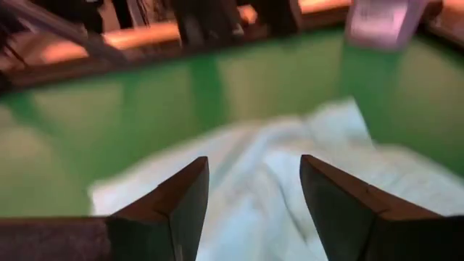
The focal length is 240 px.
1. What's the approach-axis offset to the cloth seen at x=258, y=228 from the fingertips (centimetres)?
About 6.3 cm along the axis.
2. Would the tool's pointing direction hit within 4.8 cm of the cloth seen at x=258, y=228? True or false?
false
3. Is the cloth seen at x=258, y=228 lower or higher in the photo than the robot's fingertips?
In the photo, the cloth seen at x=258, y=228 appears lower than the robot's fingertips.
